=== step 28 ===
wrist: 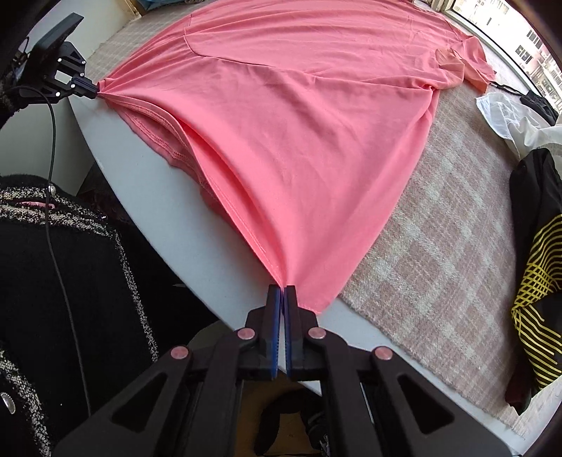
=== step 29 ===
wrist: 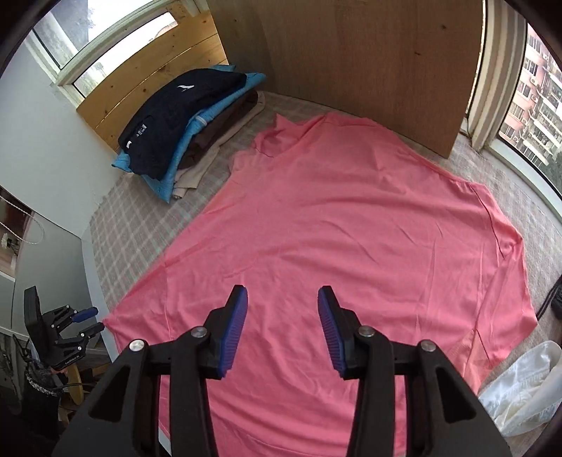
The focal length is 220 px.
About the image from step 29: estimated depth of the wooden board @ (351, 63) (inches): 10.1
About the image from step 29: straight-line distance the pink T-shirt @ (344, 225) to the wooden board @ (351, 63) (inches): 10.8
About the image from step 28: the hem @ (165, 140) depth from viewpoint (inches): 5.4
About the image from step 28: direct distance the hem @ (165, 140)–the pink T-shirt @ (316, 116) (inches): 4.5
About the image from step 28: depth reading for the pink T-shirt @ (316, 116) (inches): 5.0
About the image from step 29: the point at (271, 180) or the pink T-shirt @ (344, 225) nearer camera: pink T-shirt @ (344, 225)
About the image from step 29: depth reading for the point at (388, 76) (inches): 9.3
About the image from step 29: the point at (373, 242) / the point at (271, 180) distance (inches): 6.6
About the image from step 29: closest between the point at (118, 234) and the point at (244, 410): point at (244, 410)
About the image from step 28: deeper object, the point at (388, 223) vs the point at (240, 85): point at (240, 85)
